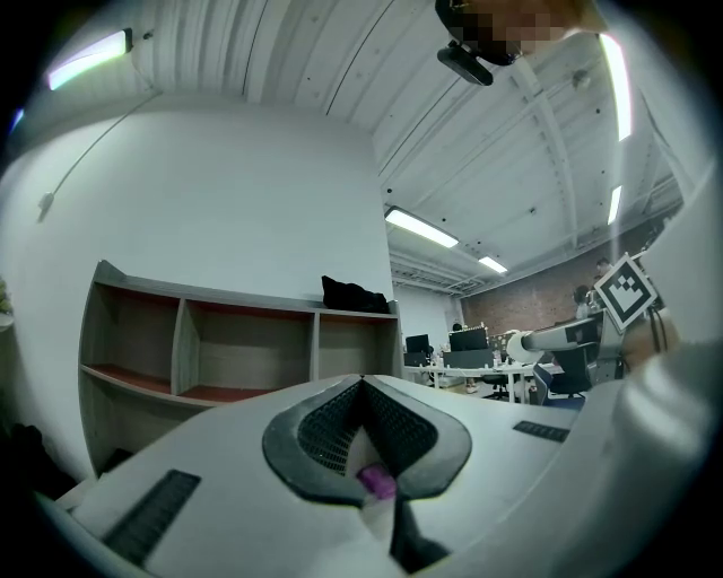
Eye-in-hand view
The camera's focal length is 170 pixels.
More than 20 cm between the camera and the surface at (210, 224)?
Yes.
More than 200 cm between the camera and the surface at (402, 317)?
Yes.
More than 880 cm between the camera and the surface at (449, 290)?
No.
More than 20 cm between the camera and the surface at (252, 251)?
Yes.
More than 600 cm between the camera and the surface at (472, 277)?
No.
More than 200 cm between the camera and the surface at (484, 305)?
Yes.
